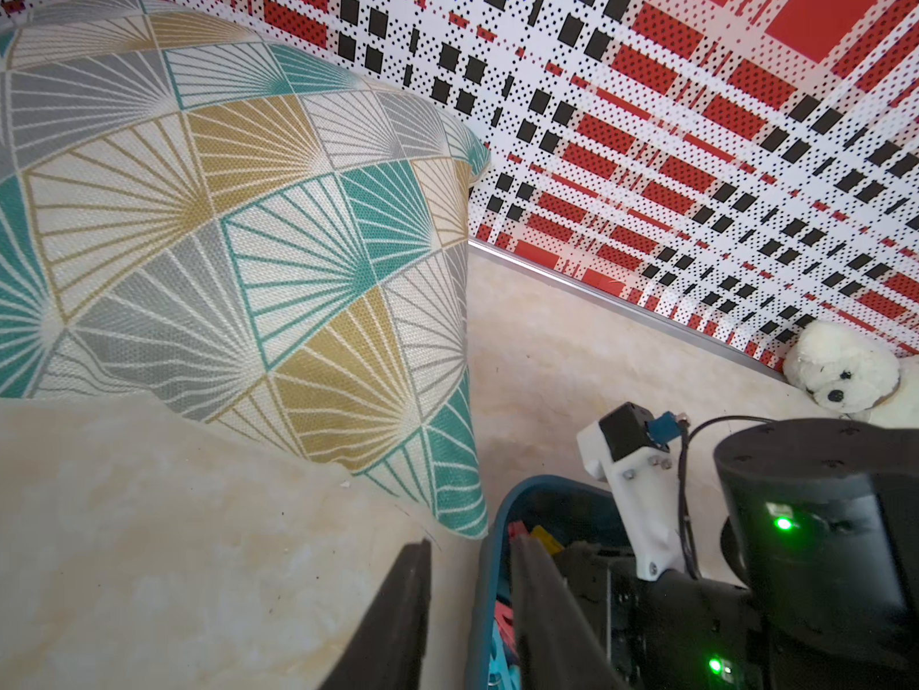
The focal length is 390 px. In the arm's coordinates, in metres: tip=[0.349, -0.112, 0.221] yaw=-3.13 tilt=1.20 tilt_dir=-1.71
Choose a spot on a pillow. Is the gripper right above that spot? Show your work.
Pillow: pixel (189, 207)
Spot straight below the gripper: (350, 643)
Offset right in the image ≈ -0.126 m
Offset up in the image ≈ 0.145 m
Image right, in the arm's axes = (cos(yaw), sin(yaw)) = (cos(-3.13), sin(-3.13)) = (-1.000, -0.012)
Image up, in the arm's axes = (-sin(yaw), cos(yaw)) = (0.012, -1.000)
Move = offset right × image right + offset up × image up = -0.126 × (-1.000, -0.012) + 0.145 × (0.012, -1.000) = (0.128, -0.143) m
Target = tip + move = (0.349, -0.112) + (0.128, -0.143) = (0.477, -0.255) m
Distance to move = √(0.128² + (-0.143)²) = 0.192 m
Lined up (within 0.02 m)? 0.192 ≥ 0.02, so no
